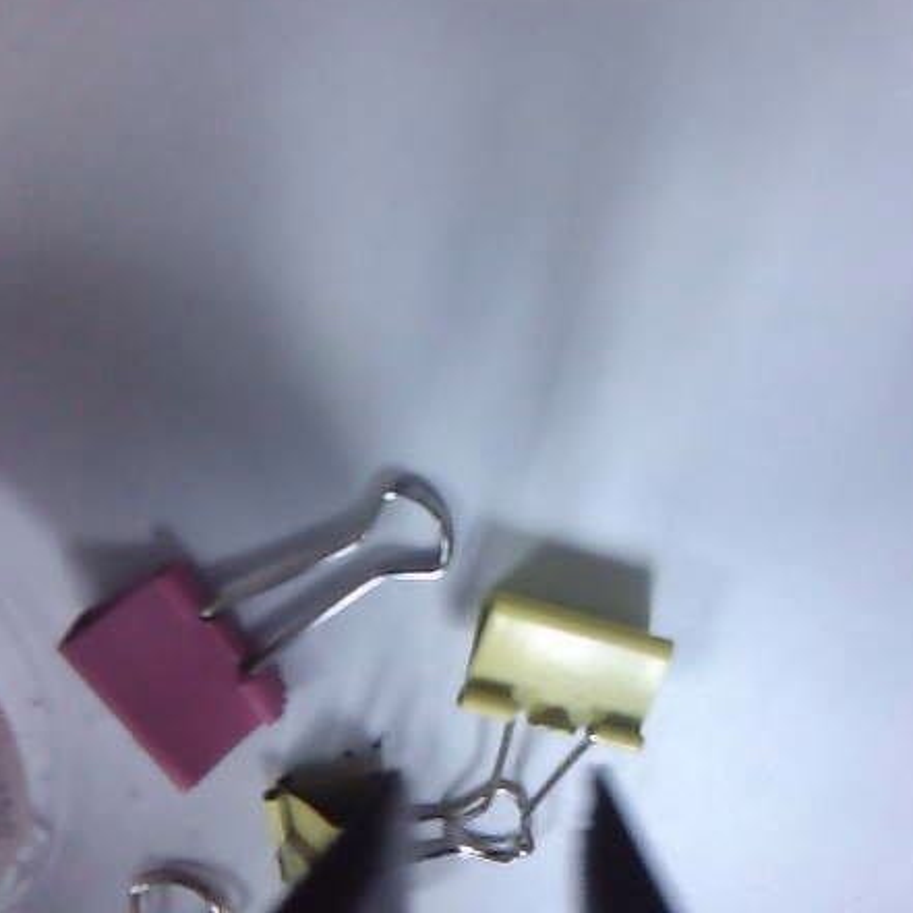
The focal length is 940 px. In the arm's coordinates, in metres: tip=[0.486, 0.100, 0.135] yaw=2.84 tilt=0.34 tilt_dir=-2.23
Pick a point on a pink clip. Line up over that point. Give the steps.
Pink clip: pixel (177, 673)
Going straight down, the gripper lands at: (500, 641)
Error right in the image ≈ -0.042 m
Error up in the image ≈ -0.004 m
Image right, in the arm's axes = (cos(yaw), sin(yaw)) = (cos(2.84), sin(2.84)) = (-0.955, 0.297)
Image up, in the arm's axes = (-sin(yaw), cos(yaw)) = (-0.297, -0.955)
Move = error right * image right + error up * image up = -0.042 * (-0.955, 0.297) + (-0.004) * (-0.297, -0.955) = (0.041, -0.009) m
Goal = tip + move = (0.486, 0.100) + (0.041, -0.009) = (0.527, 0.091) m
Length of the move = sqrt(0.041^2 + (-0.009)^2) = 0.042 m
Already lined up (within 0.02 m)? 0.042 >= 0.02, so no
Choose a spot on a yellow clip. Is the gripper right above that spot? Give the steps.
Yellow clip: pixel (566, 669)
Going straight down, the gripper lands at: (500, 641)
Error right in the image ≈ 0.009 m
Error up in the image ≈ -0.005 m
Image right, in the arm's axes = (cos(yaw), sin(yaw)) = (cos(2.84), sin(2.84)) = (-0.955, 0.297)
Image up, in the arm's axes = (-sin(yaw), cos(yaw)) = (-0.297, -0.955)
Move = error right * image right + error up * image up = 0.009 * (-0.955, 0.297) + (-0.005) * (-0.297, -0.955) = (-0.007, 0.007) m
Goal = tip + move = (0.486, 0.100) + (-0.007, 0.007) = (0.479, 0.107) m
Length of the move = sqrt((-0.007)^2 + 0.007^2) = 0.010 m
Lined up (within 0.02 m)? 0.010 < 0.02, so yes
